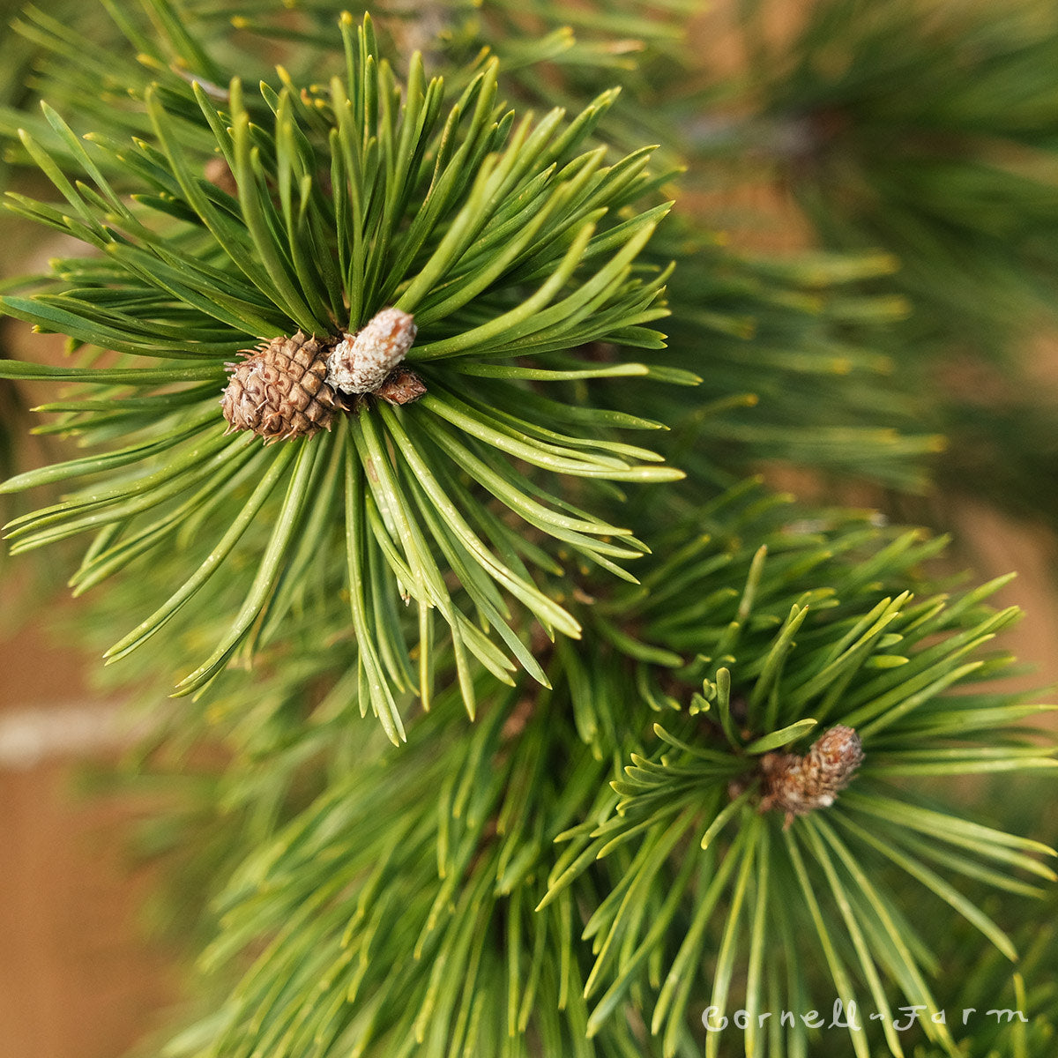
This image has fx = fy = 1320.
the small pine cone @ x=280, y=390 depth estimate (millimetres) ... 139
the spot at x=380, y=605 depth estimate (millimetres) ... 153
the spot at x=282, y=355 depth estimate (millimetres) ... 141
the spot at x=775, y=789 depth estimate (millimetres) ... 156
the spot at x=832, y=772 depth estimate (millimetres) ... 149
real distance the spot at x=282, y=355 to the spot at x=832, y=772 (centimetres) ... 8
